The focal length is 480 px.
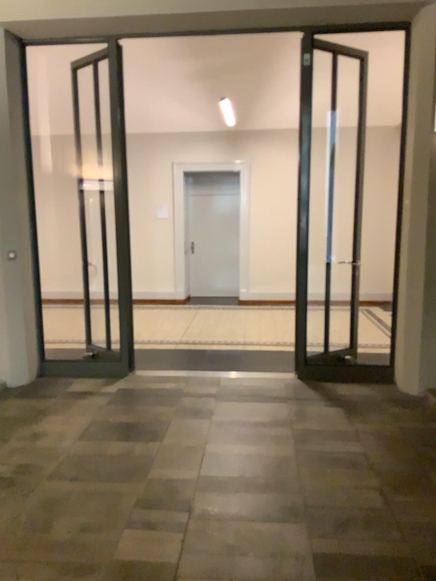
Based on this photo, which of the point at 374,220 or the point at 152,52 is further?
the point at 374,220

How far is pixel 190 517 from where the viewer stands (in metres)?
2.46

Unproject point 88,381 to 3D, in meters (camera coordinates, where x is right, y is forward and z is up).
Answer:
(-1.20, 4.48, -0.91)

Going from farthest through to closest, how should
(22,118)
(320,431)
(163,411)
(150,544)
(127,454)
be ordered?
(22,118), (163,411), (320,431), (127,454), (150,544)

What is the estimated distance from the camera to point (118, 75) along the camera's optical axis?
14.1ft

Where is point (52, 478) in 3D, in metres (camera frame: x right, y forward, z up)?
(-0.98, 2.84, -1.16)

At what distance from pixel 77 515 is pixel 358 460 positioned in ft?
5.60

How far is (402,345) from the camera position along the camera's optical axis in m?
4.12

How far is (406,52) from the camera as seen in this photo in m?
3.88

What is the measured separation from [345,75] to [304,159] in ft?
3.15

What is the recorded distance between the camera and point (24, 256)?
171 inches

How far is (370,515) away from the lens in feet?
8.08

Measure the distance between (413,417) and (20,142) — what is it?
3.98 metres

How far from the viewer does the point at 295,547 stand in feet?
7.32

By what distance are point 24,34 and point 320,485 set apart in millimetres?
4060

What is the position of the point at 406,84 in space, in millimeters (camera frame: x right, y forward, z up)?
(1546, 3898, 1634)

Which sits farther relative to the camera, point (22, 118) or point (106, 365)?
point (106, 365)

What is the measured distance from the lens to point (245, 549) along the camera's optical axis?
2223mm

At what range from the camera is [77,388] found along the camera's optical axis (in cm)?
432

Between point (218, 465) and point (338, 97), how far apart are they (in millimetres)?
3529

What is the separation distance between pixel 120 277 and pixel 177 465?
2.08 m

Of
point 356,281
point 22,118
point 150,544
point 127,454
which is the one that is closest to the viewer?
point 150,544
